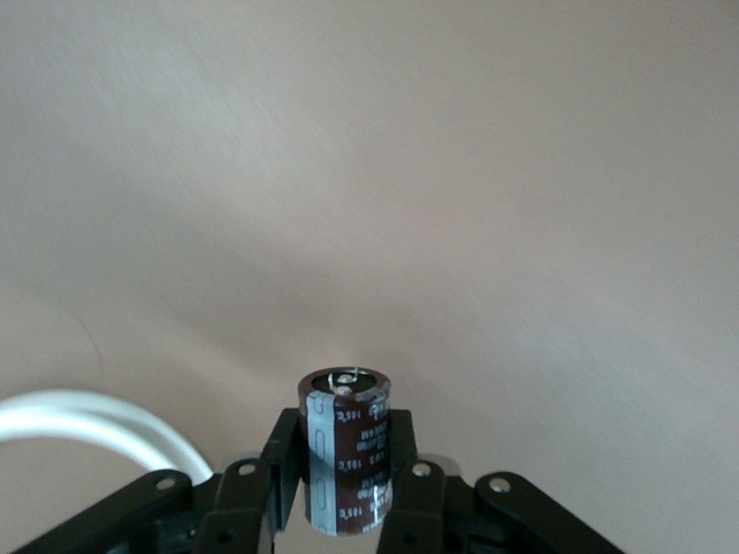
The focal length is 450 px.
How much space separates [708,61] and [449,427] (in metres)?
0.22

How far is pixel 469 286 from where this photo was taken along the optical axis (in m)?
0.23

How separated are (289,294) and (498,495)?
0.15 metres

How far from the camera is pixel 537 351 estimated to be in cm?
23.4

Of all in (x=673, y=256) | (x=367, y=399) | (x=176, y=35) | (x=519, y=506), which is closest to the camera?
(x=519, y=506)

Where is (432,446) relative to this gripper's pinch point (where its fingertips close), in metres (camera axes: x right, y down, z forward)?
(0.042, 0.026, 0.075)

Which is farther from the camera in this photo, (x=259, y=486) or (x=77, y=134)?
(x=77, y=134)

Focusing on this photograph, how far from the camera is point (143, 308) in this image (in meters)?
0.22

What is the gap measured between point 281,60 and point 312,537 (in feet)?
0.81

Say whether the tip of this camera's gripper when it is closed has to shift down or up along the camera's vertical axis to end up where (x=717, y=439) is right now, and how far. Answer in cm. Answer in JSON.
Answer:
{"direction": "down", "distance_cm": 2.5}

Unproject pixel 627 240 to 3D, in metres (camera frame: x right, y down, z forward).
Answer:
(0.131, -0.021, 0.228)

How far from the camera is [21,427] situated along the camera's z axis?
8.01 inches

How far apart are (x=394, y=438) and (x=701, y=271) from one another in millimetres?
197

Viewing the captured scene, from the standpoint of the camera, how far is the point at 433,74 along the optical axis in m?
0.21

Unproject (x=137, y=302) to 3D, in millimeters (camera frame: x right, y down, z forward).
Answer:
(-118, 10, 222)

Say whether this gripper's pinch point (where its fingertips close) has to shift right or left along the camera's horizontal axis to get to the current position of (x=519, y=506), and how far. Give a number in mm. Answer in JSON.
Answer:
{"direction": "right", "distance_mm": 44}

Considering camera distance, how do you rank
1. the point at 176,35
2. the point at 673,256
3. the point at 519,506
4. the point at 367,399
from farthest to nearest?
the point at 673,256
the point at 176,35
the point at 367,399
the point at 519,506

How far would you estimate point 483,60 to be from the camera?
213 mm

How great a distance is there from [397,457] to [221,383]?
13.3 cm

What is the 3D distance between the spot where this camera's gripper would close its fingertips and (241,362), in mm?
88

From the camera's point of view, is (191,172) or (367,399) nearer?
(367,399)

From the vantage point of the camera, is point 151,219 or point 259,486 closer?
point 259,486

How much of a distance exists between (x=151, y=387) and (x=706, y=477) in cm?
30.5

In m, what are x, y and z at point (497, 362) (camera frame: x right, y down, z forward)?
(0.065, 0.042, 0.234)

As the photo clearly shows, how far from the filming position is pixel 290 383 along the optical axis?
9.10 inches

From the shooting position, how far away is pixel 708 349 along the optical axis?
0.782 feet

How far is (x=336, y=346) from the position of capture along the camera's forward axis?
0.23m
